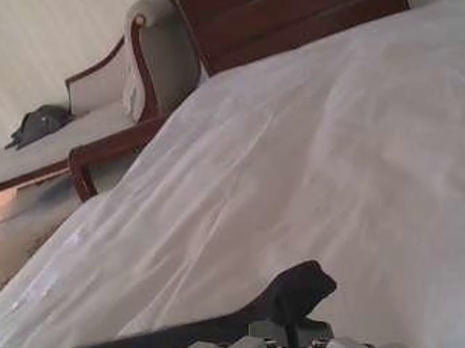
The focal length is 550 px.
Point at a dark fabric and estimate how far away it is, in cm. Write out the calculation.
Location: (47, 119)
Opposite edges: (11, 137), (67, 109)
Apparent span = √((67 − 11)² + (137 − 109)²) = 63 px
Real span ≈ 44.9 cm
Depth = focal length × real span ÷ apparent span = 550 × 44.9 ÷ 63 = 392.0 cm
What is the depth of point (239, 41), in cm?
302.2
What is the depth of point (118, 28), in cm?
363.3
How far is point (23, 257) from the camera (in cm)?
295.4
